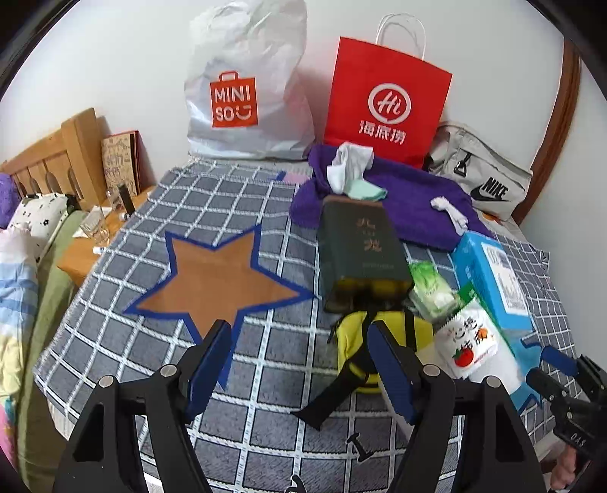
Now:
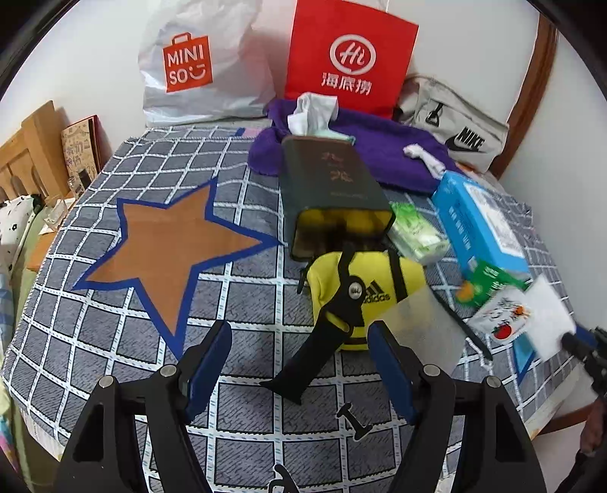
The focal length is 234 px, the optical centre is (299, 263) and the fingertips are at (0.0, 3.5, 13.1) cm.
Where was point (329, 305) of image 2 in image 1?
[352, 358]
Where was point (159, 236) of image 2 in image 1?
[207, 277]
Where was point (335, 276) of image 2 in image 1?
[359, 333]
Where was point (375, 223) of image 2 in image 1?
[397, 289]
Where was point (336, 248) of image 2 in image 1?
[362, 307]
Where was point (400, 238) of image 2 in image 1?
[418, 299]
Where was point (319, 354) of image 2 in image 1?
[338, 391]
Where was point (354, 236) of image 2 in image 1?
[379, 298]
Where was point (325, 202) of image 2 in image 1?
[358, 272]
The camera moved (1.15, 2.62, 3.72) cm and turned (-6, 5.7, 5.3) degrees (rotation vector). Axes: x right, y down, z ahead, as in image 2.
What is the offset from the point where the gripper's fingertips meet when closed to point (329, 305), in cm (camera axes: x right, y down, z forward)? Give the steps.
Match in image 1: (352, 358)
Lens distortion: too large to triangulate
Depth ≈ 13.8 cm
Right of the camera = (x − centre x) × depth ÷ focal length = (329 − 299) × 13.8 ÷ 234 = 1.8 cm
Down from the camera = (y − centre y) × depth ÷ focal length = (305 − 263) × 13.8 ÷ 234 = 2.5 cm
Offset = (right, down, depth) − fingertips = (1.8, 2.5, 13.8) − (0.0, 3.5, 13.1) = (1.8, -1.0, 0.7) cm
Would the fingertips close on that exact spot? maybe
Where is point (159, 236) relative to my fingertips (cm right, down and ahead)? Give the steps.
Match in image 1: (207, 277)
Lens distortion: too large to triangulate
Depth ≈ 19.1 cm
Right of the camera ≈ -13.3 cm
Down from the camera ≈ -2.5 cm
Offset = (right, down, depth) − fingertips = (-13.3, -2.5, 19.1) − (0.0, 3.5, 13.1) = (-13.3, -6.0, 6.0) cm
Would the fingertips close on that exact spot? no
